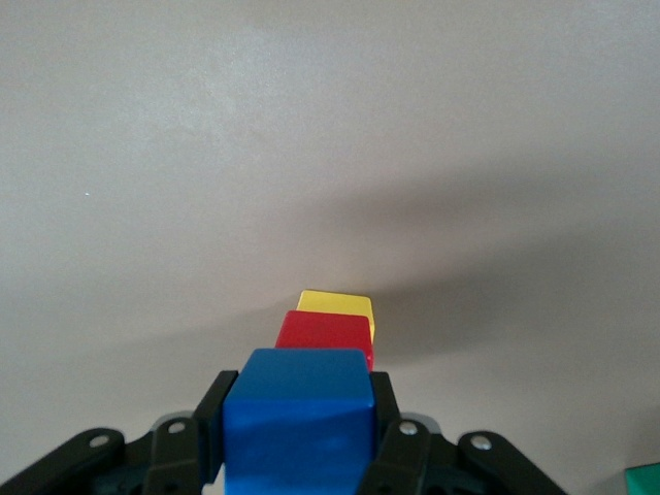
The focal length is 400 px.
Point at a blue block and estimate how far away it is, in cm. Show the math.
Position in the image: (299, 409)
Opposite edges: (224, 421), (374, 421)
Size in pixels = 374 - 224 = 150 px
Real size ~ 4.7 cm
Depth = focal length * real size / size in pixels = 400 * 4.7 / 150 = 12.5 cm
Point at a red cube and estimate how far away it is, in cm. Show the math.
Position in the image: (305, 329)
Opposite edges: (284, 322), (371, 344)
Size in pixels = sqrt((371 - 284)**2 + (344 - 322)**2) = 90 px
Real size ~ 4.7 cm
Depth = focal length * real size / size in pixels = 400 * 4.7 / 90 = 20.9 cm
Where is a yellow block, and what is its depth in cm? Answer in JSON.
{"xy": [315, 301], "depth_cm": 26.0}
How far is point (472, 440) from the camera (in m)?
0.11
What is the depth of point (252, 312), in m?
0.29
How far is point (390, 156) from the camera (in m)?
0.26
